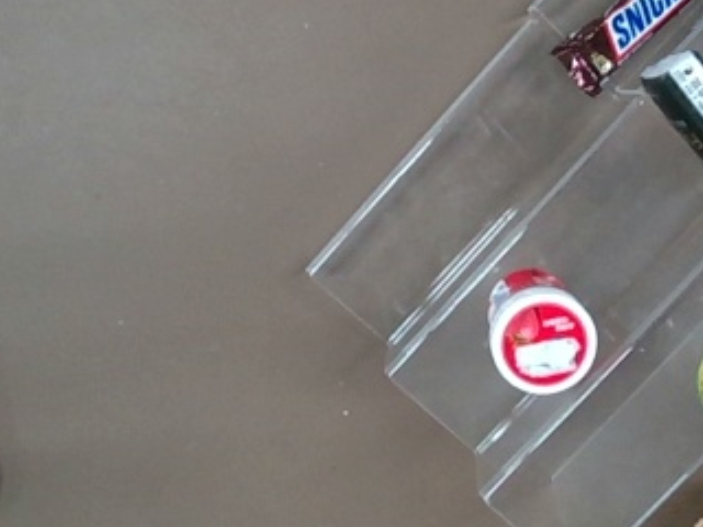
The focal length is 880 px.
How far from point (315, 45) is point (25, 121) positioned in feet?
0.662

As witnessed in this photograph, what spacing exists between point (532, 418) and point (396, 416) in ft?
0.422

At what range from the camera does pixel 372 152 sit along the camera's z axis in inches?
23.64

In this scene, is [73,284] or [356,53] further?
[73,284]

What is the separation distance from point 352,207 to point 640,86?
0.213 m

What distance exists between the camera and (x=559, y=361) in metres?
0.384

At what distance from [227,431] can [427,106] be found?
272 mm

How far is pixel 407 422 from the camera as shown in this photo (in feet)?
2.069

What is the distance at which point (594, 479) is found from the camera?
1.674 ft

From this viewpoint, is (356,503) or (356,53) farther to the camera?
(356,503)

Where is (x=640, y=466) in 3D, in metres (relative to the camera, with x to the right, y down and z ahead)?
(0.170, 0.120, 0.500)

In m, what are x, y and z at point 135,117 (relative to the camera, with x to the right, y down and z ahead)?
(-0.144, -0.099, 0.613)

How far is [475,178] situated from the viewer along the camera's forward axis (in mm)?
594

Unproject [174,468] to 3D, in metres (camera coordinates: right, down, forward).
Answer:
(-0.125, 0.147, 0.656)

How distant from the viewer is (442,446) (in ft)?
2.070

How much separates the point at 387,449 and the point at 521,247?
176mm

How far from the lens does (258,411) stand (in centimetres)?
64.2

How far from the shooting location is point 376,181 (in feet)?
1.982

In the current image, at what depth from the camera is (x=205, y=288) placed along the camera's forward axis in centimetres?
63.0

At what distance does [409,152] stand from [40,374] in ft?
0.999
